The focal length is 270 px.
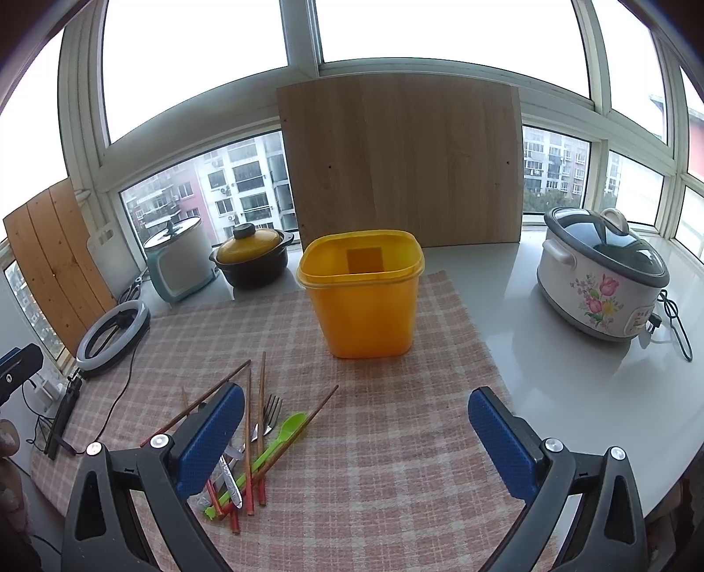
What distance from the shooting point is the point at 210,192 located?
0.635m

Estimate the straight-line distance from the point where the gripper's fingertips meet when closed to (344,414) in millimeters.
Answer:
201

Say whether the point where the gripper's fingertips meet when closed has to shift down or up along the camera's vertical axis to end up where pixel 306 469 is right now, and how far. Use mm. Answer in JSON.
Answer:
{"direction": "down", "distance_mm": 141}

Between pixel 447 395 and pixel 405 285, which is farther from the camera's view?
pixel 447 395

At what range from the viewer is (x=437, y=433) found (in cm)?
26.9

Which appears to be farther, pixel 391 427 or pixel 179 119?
pixel 179 119

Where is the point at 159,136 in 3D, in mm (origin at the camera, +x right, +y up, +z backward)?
(-499, 433, -450)

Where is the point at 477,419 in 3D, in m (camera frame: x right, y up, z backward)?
(0.051, -0.047, -0.098)

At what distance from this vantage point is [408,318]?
326 millimetres

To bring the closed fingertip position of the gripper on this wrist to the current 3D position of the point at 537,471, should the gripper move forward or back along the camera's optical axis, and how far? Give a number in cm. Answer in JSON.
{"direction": "back", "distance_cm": 7.4}

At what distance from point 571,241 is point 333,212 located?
1.535 feet

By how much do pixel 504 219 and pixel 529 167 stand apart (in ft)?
0.834

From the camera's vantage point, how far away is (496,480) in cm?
20.9

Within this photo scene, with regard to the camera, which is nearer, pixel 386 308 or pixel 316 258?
pixel 386 308

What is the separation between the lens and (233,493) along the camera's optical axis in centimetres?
21.5

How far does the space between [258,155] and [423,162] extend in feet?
1.344

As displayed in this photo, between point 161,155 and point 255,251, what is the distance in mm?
409

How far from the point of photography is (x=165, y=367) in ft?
1.277

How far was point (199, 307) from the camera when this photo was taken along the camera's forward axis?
52.2 cm

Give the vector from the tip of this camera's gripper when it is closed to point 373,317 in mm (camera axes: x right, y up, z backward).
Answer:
(20, 24, -182)

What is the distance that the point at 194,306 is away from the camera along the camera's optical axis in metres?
0.528

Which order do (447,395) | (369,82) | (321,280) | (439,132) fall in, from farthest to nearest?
1. (439,132)
2. (369,82)
3. (447,395)
4. (321,280)

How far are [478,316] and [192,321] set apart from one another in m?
0.543

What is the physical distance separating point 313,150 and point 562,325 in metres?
0.582

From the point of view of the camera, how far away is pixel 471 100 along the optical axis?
1.396ft

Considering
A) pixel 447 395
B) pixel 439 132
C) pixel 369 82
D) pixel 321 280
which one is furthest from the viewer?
pixel 439 132

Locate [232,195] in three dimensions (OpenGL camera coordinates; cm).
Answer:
(-33.8, 30.6, -64.9)
